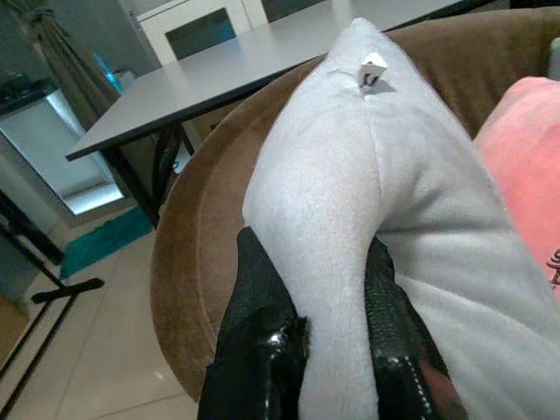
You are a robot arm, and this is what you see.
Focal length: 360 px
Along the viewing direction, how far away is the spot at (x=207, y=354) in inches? Maybe 16.5 inches.
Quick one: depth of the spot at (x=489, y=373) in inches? Roughly 3.6 inches.
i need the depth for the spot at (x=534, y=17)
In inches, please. Roughly 20.1 inches.
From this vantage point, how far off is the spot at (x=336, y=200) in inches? I'd say 2.5 inches.
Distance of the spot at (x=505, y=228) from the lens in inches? The depth is 4.2 inches.
